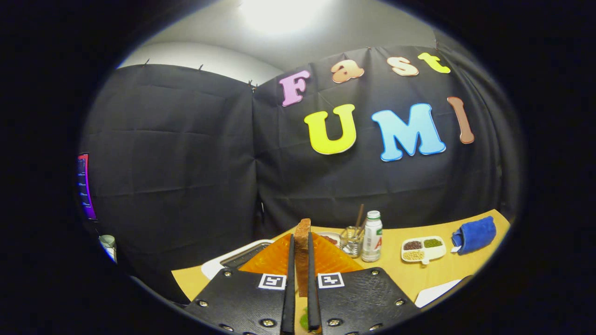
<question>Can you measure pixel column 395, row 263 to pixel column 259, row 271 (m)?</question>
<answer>Somewhere around 0.481 meters.</answer>
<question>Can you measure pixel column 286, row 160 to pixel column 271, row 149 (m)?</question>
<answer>Somewhere around 0.193 meters.</answer>
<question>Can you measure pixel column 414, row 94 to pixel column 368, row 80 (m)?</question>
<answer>Somewhere around 0.313 meters.</answer>
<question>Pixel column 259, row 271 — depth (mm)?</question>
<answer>Depth: 76 millimeters.</answer>
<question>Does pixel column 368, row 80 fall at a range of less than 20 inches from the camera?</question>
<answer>No.</answer>
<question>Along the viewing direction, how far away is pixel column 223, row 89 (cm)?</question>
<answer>Close to 103.5 centimeters.</answer>
